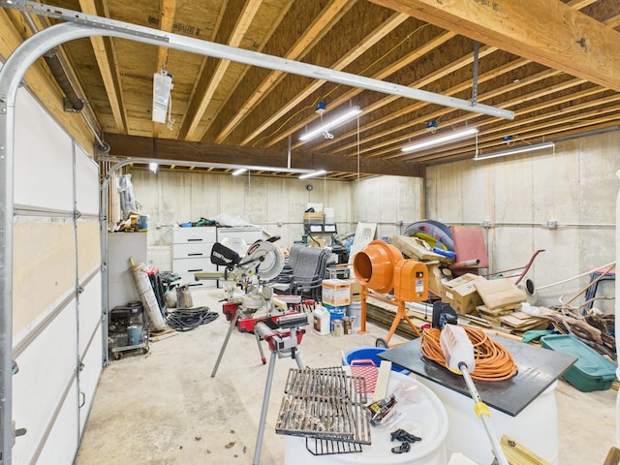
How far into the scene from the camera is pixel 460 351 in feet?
4.50

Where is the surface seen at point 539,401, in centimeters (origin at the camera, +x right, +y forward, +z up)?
(105, 139, -77)

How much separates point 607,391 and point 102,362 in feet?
16.4

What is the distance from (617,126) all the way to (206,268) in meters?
7.83

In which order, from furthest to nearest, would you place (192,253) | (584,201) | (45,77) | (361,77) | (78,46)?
(192,253) > (584,201) > (78,46) > (361,77) > (45,77)

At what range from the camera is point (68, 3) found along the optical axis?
2191 mm

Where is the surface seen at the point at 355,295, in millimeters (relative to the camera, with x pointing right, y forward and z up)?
(688, 4648, -969)

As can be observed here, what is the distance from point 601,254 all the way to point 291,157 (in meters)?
5.00

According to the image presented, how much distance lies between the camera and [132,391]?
2871mm

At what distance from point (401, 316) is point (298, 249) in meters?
3.51

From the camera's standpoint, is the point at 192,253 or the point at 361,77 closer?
the point at 361,77

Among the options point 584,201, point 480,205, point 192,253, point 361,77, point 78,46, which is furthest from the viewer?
point 192,253

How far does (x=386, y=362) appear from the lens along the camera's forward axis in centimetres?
156

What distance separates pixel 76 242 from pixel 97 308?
1.19 meters

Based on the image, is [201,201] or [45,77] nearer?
[45,77]

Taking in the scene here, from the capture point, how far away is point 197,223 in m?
7.51

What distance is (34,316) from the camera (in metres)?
1.34

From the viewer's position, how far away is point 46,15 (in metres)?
1.17

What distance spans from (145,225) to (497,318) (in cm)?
480

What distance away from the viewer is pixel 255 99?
312cm

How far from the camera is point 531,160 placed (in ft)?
17.5

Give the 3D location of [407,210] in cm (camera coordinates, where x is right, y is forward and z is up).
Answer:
(249, 779, 56)

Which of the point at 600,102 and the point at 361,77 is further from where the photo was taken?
the point at 600,102
